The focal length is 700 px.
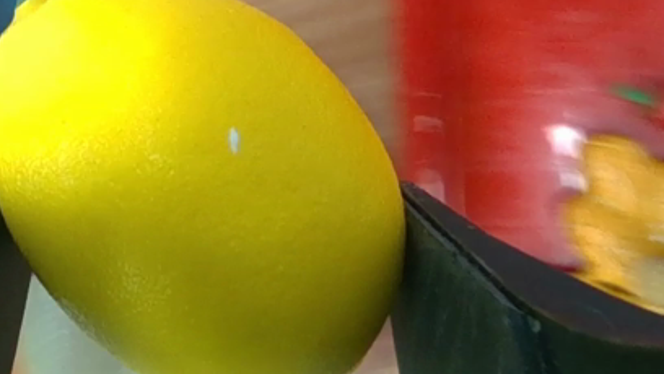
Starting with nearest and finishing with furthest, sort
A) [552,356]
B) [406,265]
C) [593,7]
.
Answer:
[552,356]
[406,265]
[593,7]

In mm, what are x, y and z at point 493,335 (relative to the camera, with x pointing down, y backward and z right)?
(18, -93, 19)

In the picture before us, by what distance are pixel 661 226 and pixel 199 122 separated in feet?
1.12

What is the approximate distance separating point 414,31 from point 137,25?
27.3 centimetres

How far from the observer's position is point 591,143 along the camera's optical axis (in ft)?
1.32

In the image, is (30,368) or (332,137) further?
(30,368)

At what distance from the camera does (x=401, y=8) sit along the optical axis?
1.181ft

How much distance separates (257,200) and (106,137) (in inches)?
0.96

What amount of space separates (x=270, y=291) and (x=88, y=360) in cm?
31.8

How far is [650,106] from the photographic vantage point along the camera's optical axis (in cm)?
40.9

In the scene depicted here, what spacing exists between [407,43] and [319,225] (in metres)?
0.27

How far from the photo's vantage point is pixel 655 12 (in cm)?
40.3

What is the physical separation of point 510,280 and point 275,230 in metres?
0.03

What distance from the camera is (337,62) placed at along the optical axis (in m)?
0.44

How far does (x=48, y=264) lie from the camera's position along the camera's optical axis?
0.11 metres

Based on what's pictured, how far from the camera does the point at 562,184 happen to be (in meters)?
0.42

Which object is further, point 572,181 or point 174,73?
point 572,181

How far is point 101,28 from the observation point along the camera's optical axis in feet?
0.34

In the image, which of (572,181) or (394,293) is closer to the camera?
(394,293)

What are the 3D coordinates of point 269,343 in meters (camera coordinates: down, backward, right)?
(0.024, -0.112, -0.010)

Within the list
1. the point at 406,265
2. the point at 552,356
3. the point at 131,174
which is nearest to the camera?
the point at 552,356

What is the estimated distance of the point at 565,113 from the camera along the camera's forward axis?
0.42m

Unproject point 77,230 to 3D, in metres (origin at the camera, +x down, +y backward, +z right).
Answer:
(0.007, -0.103, -0.039)
